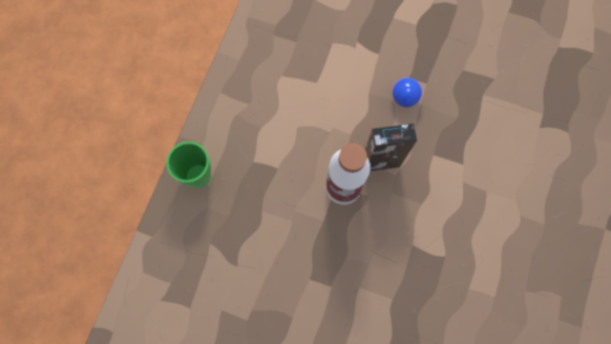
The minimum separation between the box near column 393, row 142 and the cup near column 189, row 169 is 19.6 centimeters.
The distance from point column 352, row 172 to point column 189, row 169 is 24.5 centimeters.
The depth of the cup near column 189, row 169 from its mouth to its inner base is 6.6 centimeters.
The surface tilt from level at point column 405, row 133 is 0°.
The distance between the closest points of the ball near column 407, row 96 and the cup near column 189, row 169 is 26.1 centimeters.
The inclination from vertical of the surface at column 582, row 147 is 90°.
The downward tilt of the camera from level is 75°.
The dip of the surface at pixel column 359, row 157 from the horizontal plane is 0°.
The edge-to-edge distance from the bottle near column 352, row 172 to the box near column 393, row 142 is 1.2 centimeters.
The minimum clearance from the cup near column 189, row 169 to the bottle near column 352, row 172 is 14.5 centimeters.
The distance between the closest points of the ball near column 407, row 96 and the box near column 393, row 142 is 6.1 centimeters.
